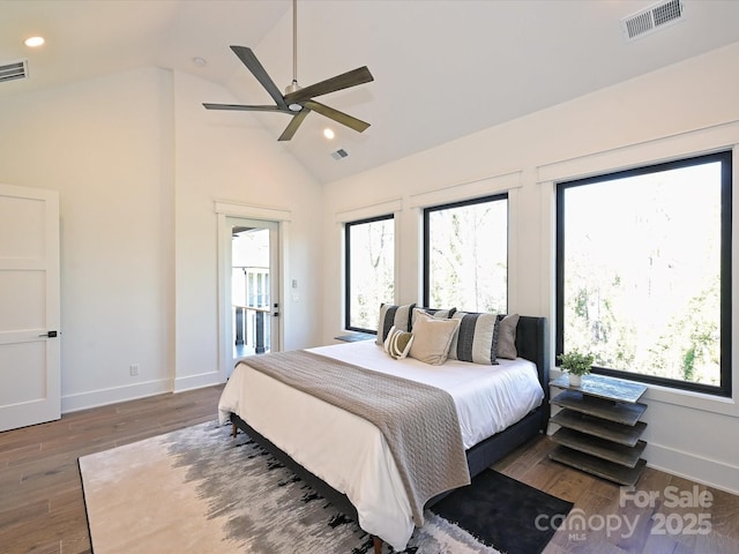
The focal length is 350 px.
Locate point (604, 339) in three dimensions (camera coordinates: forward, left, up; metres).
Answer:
(3.02, -2.01, -0.54)

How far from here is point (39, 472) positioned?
8.58 feet

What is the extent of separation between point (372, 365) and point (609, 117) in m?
2.77

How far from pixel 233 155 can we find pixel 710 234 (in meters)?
5.12

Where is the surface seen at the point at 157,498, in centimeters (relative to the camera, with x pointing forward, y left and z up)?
(228, 137, -143)

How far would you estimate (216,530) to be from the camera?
78.4 inches

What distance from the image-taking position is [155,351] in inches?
173

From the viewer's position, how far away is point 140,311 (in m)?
4.28

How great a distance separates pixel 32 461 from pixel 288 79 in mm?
4326

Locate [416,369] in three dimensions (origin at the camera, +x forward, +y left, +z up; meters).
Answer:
(2.81, -0.37, -0.74)

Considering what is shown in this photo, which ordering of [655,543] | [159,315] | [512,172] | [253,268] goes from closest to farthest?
[655,543] → [512,172] → [159,315] → [253,268]

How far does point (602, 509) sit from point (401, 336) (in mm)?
1852

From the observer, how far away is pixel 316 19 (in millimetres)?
3293

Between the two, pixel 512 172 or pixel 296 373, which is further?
pixel 512 172

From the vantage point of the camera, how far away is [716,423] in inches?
94.5

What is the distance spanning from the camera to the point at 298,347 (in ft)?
18.2

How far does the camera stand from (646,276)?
2809 millimetres

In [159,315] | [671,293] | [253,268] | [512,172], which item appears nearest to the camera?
[671,293]

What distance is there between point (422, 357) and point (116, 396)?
142 inches

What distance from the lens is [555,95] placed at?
305 cm

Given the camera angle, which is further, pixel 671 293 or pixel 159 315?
pixel 159 315

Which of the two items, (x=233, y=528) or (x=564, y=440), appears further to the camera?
(x=564, y=440)

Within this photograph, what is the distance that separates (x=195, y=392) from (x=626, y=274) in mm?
4752
